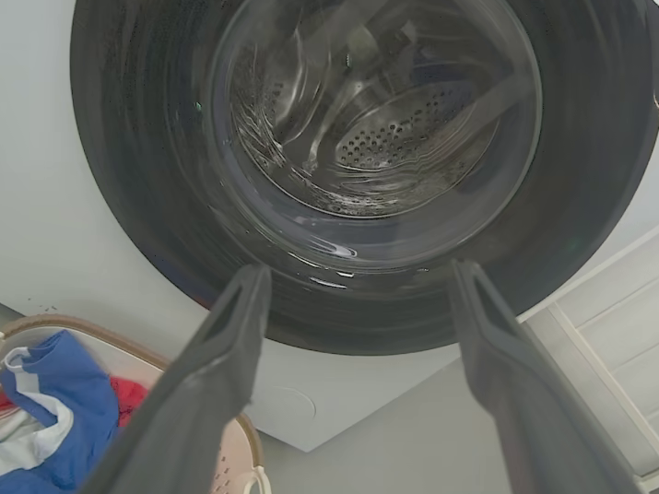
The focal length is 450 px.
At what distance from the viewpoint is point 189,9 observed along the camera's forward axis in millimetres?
360

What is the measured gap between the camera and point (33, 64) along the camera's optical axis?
40.6 centimetres

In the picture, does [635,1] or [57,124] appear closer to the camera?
[635,1]

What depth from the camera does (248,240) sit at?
18.42 inches

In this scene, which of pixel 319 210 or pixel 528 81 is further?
pixel 319 210

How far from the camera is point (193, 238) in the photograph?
457 mm

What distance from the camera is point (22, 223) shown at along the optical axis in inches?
19.75

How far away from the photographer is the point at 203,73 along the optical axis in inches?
15.80

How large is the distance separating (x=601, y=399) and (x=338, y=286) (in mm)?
1729

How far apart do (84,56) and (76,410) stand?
34.0 centimetres

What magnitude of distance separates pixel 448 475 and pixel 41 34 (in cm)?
102.5

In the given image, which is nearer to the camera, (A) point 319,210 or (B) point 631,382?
(A) point 319,210

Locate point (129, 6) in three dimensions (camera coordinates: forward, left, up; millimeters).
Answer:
(345, 147, 177)

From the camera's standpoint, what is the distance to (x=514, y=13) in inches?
13.68

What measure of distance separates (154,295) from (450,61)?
0.41m

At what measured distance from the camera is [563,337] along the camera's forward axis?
1863 mm

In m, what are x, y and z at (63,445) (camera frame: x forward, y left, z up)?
(0.450, 0.250, -0.187)

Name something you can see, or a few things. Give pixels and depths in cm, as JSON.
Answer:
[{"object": "door", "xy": [144, 157], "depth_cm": 41.2}]
